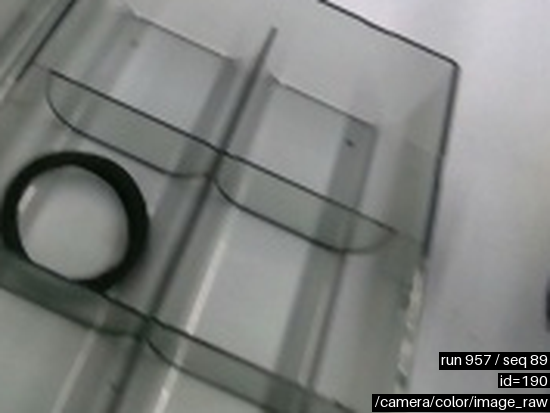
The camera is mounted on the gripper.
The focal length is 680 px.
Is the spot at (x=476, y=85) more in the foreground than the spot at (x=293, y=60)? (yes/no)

No

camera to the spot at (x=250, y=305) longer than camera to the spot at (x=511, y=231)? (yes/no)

No

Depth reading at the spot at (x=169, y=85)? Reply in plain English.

It's roughly 0.241 m from the lens.

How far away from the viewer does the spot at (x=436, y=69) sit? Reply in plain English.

I'd say 0.234 m.

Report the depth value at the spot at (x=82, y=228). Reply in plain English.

That's 0.208 m.

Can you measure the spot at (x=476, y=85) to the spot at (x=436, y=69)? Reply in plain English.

About 0.070 m, straight-line.

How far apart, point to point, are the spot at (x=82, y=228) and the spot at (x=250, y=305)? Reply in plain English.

0.058 m or so.

